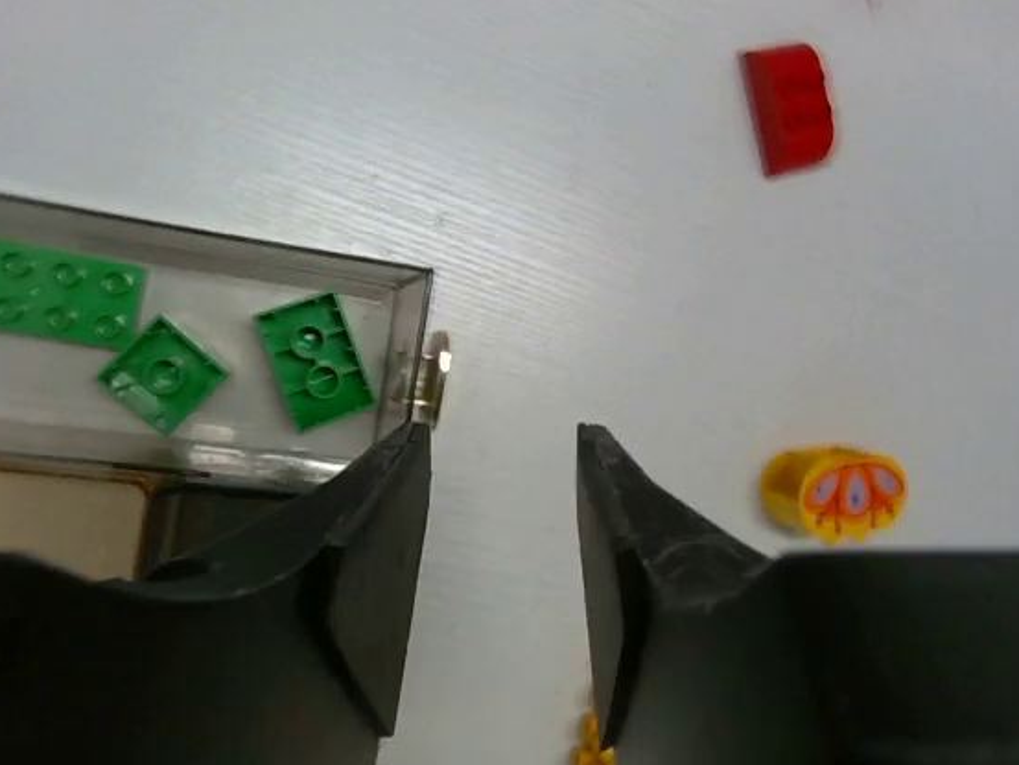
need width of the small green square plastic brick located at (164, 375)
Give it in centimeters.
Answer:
roughly 3.3 centimetres
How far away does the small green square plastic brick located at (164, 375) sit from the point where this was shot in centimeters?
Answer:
roughly 27.1 centimetres
